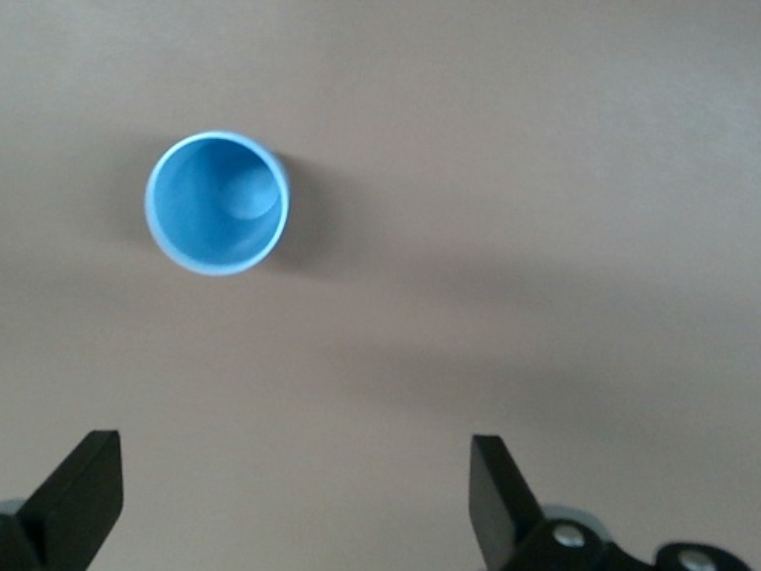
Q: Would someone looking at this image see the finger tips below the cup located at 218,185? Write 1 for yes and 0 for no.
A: 1
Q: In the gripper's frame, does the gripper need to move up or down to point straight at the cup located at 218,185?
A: Up
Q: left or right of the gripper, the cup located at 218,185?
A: Left
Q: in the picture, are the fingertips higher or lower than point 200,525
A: Higher
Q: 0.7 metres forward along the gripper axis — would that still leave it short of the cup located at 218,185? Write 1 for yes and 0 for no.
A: 0
